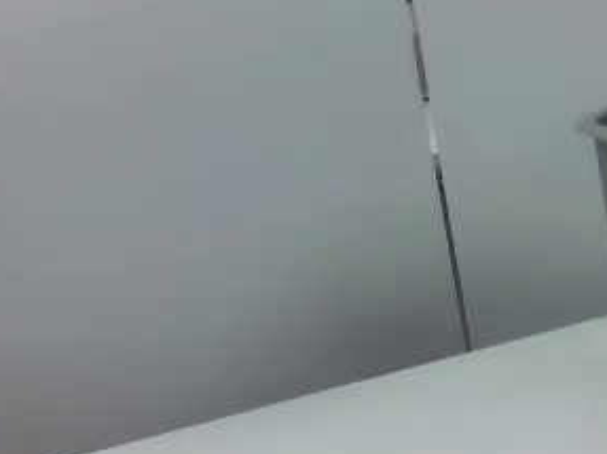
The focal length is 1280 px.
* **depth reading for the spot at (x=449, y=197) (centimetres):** 96.9
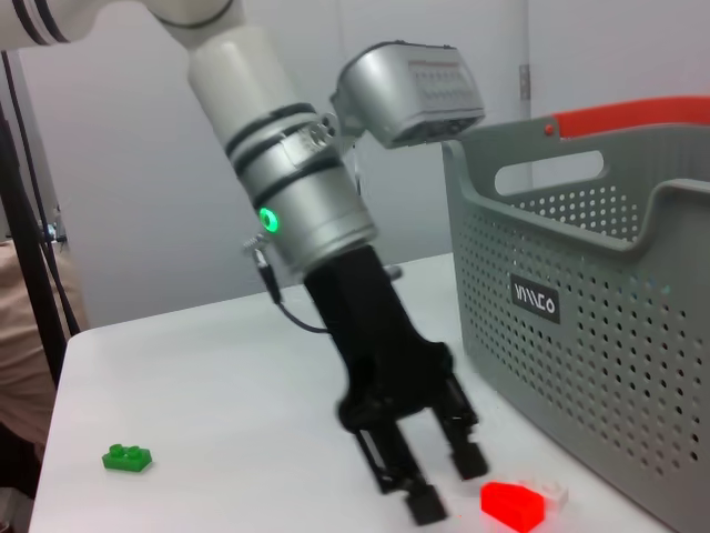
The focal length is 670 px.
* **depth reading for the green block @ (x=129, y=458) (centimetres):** 49.1
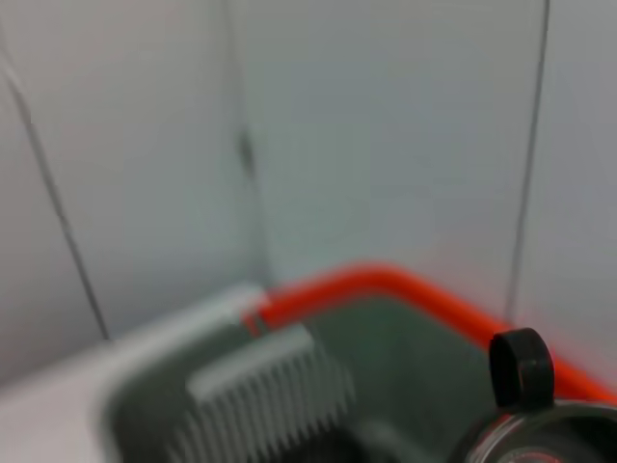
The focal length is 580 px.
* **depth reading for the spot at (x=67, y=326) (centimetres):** 75.9
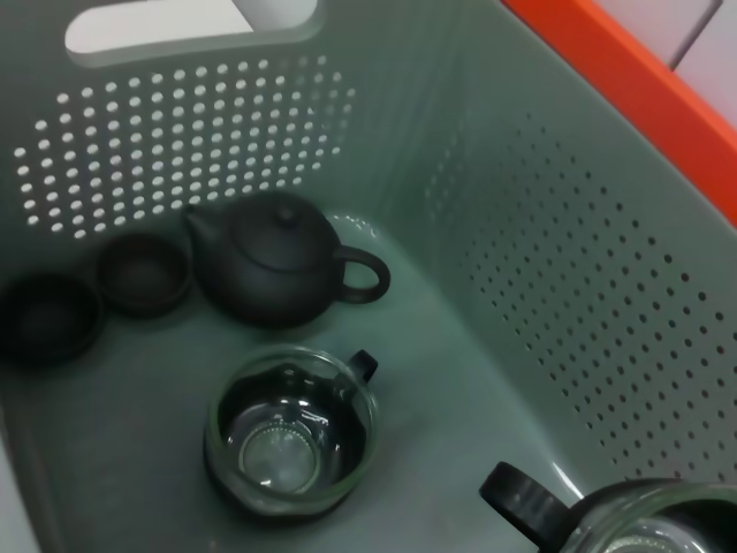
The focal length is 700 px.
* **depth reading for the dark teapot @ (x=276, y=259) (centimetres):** 35.4
